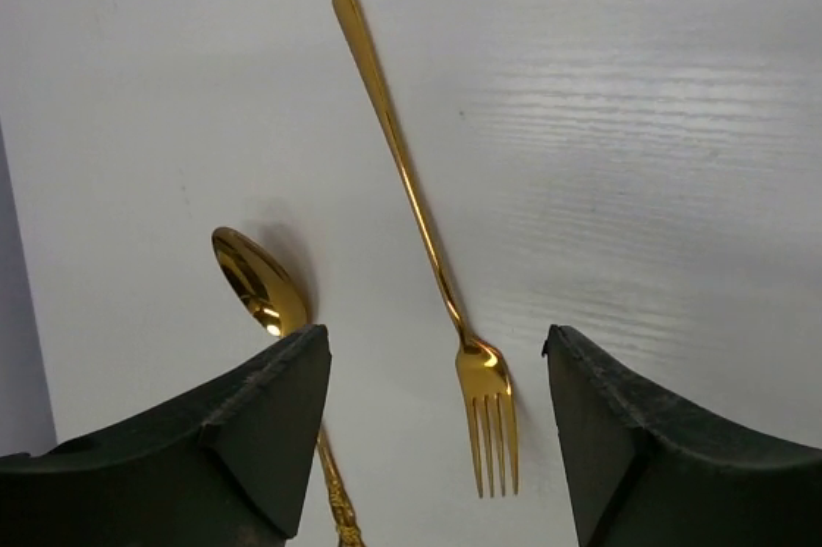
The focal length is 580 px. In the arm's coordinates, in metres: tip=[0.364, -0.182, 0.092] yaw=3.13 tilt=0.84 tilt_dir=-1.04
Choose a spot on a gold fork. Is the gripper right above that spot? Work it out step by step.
Gold fork: at (486, 386)
Where the gripper would land: (542, 282)
Offset right in the picture ~ -0.023 m
Offset up in the picture ~ -0.045 m
Picture right, in the arm's axes = (cos(yaw), sin(yaw)) = (cos(3.13), sin(3.13)) = (-1.000, 0.012)
Picture up, in the arm's axes = (-sin(yaw), cos(yaw)) = (-0.012, -1.000)
Move = offset right * picture right + offset up * picture up = -0.023 * (-1.000, 0.012) + (-0.045) * (-0.012, -1.000) = (0.024, 0.045) m
Target = tip + move = (0.364, -0.182) + (0.024, 0.045) = (0.388, -0.137) m
Distance to move = sqrt(0.024**2 + 0.045**2) = 0.051 m
Lined up (within 0.02 m)? 0.051 >= 0.02, so no
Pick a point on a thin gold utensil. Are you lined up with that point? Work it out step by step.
Thin gold utensil: at (257, 279)
Where the gripper would land: (542, 282)
Offset right in the picture ~ -0.132 m
Offset up in the picture ~ -0.009 m
Picture right, in the arm's axes = (cos(yaw), sin(yaw)) = (cos(3.13), sin(3.13)) = (-1.000, 0.012)
Picture up, in the arm's axes = (-sin(yaw), cos(yaw)) = (-0.012, -1.000)
Move = offset right * picture right + offset up * picture up = -0.132 * (-1.000, 0.012) + (-0.009) * (-0.012, -1.000) = (0.132, 0.007) m
Target = tip + move = (0.364, -0.182) + (0.132, 0.007) = (0.496, -0.175) m
Distance to move = sqrt(0.132**2 + 0.007**2) = 0.132 m
Lined up (within 0.02 m)? 0.132 >= 0.02, so no
